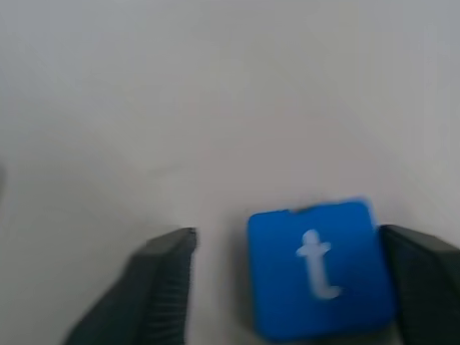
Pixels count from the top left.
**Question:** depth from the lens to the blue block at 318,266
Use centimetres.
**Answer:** The depth is 9.8 cm.

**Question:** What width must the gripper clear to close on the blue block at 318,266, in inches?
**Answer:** About 1.3 in.

